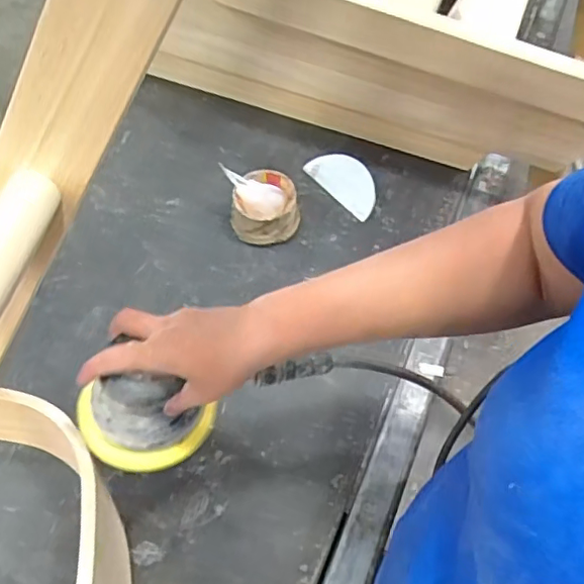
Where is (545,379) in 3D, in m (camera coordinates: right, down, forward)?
(0.096, 0.033, 0.219)

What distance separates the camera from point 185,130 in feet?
2.82

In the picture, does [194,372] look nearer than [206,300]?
Yes

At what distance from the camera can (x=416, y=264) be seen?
0.41 meters

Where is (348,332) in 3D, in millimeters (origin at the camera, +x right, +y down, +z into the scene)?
(40, 29, 412)

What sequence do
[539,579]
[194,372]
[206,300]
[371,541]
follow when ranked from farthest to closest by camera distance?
[206,300] → [371,541] → [194,372] → [539,579]

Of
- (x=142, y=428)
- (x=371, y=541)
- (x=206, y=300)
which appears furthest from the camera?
(x=206, y=300)

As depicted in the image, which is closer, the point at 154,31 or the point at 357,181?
the point at 154,31

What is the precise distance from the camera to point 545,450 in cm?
20.7

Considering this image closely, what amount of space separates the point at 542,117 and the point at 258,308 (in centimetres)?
47.8

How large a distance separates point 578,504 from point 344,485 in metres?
0.46

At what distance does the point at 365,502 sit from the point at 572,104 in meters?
0.51

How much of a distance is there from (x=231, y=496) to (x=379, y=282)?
33.1 centimetres

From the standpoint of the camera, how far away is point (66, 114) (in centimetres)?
30.3

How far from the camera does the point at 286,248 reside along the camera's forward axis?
759mm

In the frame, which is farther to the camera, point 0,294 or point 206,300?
point 206,300

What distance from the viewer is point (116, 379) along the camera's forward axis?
0.44 meters

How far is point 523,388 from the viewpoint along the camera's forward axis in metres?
0.23

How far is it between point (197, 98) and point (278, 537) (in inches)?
25.47

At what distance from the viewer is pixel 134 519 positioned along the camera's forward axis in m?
0.60

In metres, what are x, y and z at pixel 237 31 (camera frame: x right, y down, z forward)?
(-0.075, -0.362, 0.769)

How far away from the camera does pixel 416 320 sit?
1.349 ft

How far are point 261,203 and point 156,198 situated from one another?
6.39 inches
